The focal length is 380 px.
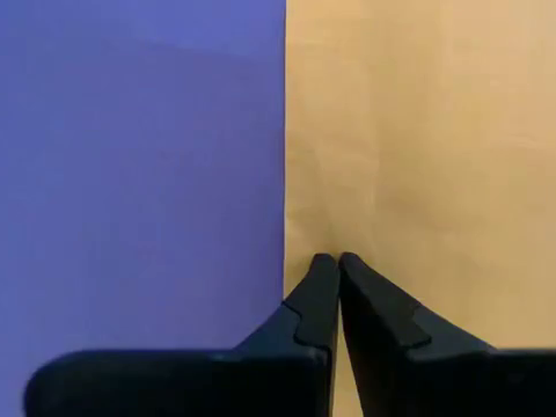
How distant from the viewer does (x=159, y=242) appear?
109 mm

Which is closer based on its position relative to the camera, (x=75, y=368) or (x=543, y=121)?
(x=75, y=368)

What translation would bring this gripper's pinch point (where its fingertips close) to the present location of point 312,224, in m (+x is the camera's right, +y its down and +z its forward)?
(-0.009, -0.016, 0.003)

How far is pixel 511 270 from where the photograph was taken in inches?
4.34

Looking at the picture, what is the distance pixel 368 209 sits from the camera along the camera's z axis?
0.109 meters

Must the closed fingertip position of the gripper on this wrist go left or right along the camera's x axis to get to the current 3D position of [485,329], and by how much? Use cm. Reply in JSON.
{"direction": "right", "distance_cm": 4.7}

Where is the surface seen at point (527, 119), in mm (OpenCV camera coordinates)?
(73, -26, 104)

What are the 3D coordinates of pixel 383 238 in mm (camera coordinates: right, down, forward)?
(32, 9, 110)

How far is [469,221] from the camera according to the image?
108mm

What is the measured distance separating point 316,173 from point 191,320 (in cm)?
5.7

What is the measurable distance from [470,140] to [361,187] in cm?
3.5

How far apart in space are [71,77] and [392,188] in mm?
91

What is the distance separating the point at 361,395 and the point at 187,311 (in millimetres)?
56

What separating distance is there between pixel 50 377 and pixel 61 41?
9.2 centimetres

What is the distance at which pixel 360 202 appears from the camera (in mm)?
109

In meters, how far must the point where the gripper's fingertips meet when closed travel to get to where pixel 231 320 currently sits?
0.035

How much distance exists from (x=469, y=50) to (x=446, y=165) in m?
0.033

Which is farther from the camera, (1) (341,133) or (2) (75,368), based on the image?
(1) (341,133)

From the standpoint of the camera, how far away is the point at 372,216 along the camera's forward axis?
109 millimetres

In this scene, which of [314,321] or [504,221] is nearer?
[314,321]

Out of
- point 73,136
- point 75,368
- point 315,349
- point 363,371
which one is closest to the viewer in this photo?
point 75,368

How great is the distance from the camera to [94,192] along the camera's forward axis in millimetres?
106

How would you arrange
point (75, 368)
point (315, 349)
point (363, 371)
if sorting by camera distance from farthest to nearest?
point (363, 371) > point (315, 349) > point (75, 368)

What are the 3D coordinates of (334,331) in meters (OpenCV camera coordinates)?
(0.010, 0.021, 0.064)

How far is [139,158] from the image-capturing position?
105mm

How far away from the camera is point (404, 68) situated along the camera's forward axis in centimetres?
10.5
